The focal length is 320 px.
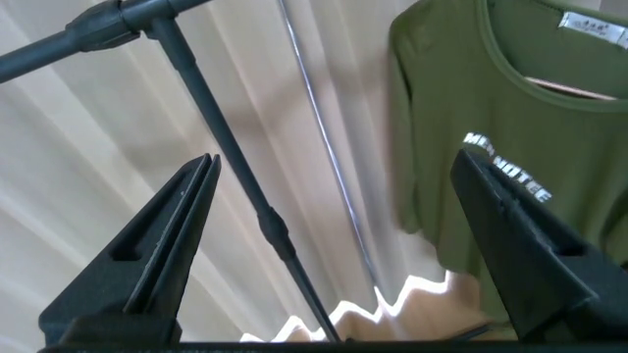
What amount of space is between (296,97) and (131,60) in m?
0.243

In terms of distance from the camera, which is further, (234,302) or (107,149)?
(234,302)

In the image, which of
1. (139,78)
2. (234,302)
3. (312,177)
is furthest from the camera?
(234,302)

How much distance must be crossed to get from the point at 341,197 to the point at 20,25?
57.0 centimetres

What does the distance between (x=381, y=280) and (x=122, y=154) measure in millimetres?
745

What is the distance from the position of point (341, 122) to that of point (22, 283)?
2.438ft

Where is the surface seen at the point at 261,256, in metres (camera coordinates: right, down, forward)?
(-0.118, 0.196, 0.755)

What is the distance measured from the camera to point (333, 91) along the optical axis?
0.528m

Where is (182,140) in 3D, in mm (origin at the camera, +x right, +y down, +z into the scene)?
(-215, -56, 528)

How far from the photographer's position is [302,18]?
0.446 m

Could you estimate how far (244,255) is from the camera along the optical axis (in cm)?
74.7

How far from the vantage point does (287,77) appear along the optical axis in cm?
50.0

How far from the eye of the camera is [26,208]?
55.3 cm

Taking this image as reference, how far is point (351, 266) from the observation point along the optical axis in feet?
2.815

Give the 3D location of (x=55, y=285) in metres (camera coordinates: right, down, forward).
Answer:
(-0.557, 0.245, 0.681)

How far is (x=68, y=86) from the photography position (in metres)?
0.450

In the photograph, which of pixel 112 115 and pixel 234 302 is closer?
pixel 112 115

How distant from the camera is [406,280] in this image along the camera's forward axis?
1.018m

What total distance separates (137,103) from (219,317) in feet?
2.247

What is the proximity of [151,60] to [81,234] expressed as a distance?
399 millimetres

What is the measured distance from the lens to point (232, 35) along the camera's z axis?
17.73 inches

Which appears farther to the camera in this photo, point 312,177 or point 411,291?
point 411,291

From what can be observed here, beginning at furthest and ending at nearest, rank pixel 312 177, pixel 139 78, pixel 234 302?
pixel 234 302 → pixel 312 177 → pixel 139 78
